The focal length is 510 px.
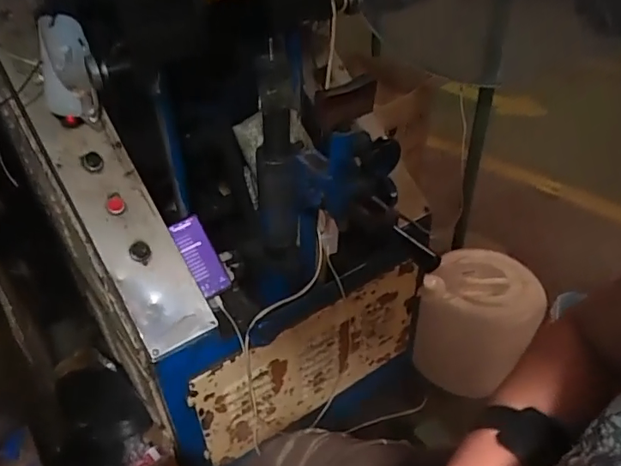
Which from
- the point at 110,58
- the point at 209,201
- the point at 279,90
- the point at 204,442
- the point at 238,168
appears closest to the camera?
the point at 110,58

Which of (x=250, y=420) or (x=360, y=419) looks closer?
(x=250, y=420)

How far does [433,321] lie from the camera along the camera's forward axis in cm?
138.2

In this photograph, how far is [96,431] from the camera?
38.16 inches

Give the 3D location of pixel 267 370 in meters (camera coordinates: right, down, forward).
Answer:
(-0.087, 0.271, 0.989)

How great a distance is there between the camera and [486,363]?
1.405 metres

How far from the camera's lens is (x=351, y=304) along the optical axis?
1.061m

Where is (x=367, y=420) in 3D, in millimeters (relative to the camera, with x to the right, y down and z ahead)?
(153, 514, 1395)

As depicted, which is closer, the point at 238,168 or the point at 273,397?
the point at 273,397

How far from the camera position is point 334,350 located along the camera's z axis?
43.92 inches

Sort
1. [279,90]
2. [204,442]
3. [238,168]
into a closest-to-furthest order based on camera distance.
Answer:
[279,90]
[204,442]
[238,168]

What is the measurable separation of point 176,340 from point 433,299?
0.777 metres

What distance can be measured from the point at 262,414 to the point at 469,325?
2.067ft

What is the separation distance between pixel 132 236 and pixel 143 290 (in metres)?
0.095

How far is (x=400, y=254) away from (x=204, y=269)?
0.411m

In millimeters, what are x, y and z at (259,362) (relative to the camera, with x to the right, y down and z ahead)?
(-99, 249, 962)

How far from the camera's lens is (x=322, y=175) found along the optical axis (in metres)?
0.746

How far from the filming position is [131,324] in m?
0.829

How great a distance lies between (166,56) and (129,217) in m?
0.273

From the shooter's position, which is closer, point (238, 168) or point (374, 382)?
point (238, 168)

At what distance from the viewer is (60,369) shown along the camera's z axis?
105.8 cm

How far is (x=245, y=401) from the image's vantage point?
3.244 ft

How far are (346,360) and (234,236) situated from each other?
444 millimetres
